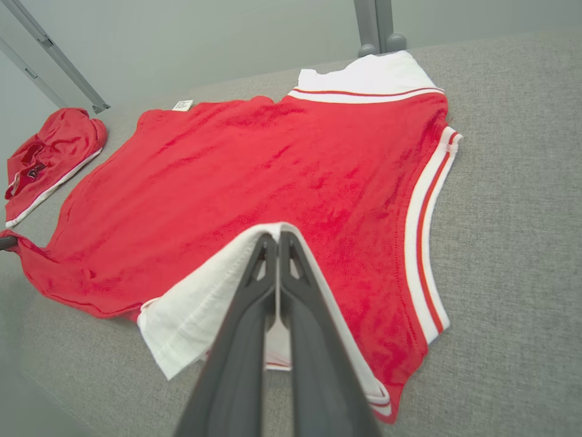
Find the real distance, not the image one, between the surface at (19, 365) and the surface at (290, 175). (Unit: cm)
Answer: 35.0
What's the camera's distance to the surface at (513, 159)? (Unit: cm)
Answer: 21.6
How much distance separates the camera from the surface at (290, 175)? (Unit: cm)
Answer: 26.5
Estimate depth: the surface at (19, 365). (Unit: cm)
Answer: 28.9
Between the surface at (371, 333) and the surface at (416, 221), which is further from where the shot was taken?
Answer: surface at (416, 221)
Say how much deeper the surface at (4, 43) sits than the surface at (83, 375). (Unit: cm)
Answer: 53.2
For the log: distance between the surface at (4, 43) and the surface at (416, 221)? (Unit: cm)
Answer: 120.5
